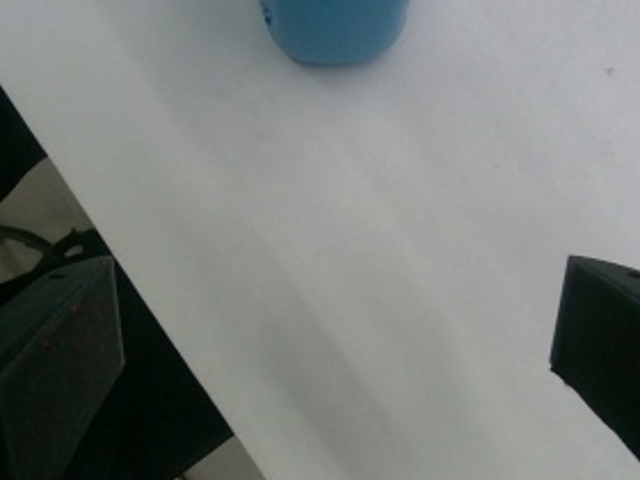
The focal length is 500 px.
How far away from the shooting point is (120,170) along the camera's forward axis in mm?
164

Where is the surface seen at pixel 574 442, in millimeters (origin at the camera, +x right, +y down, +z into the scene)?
(79, 63, 158)

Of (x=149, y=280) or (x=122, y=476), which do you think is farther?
(x=122, y=476)

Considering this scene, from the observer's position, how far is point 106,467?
24.2cm

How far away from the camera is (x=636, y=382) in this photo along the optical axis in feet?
0.264

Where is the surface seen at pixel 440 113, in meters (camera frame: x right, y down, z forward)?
(0.039, -0.041, 0.165)

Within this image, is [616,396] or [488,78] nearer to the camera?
[616,396]

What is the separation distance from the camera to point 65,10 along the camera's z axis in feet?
0.548

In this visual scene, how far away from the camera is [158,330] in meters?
0.266

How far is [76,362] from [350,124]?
0.116m

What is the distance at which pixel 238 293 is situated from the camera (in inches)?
6.38

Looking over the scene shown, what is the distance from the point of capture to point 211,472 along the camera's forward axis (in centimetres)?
84.6

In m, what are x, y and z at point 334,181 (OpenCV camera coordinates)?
(0.005, -0.019, 0.164)

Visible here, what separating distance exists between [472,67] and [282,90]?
6.2 centimetres

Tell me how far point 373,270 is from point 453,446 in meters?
0.061

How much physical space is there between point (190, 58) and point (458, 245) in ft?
0.355

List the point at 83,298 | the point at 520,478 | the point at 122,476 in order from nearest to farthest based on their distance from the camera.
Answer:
1. the point at 83,298
2. the point at 520,478
3. the point at 122,476

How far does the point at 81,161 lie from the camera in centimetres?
16.5

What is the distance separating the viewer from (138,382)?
257mm

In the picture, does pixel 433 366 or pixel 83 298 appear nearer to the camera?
pixel 83 298

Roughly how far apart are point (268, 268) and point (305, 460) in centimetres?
6.3

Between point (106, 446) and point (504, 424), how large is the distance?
19.1 centimetres

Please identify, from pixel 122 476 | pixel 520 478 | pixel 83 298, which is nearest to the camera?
pixel 83 298
